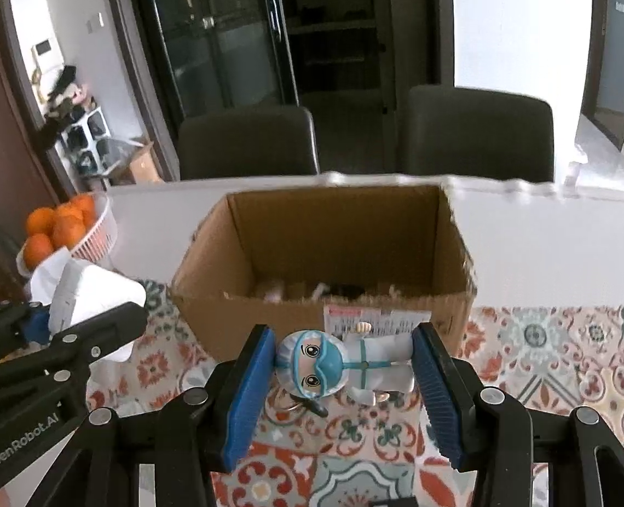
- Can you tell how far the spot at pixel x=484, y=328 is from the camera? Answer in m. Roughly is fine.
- Somewhere near 0.35 m.
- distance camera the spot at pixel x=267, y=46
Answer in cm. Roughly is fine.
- The camera is 133 cm from the spot at pixel x=267, y=46.
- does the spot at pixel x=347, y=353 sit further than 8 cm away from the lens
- Yes
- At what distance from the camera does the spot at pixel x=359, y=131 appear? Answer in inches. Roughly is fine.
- 95 in from the camera.
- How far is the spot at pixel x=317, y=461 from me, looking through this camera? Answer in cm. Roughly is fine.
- It's roughly 28 cm from the lens.
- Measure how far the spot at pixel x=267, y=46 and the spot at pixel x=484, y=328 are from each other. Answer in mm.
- roughly 1482 mm
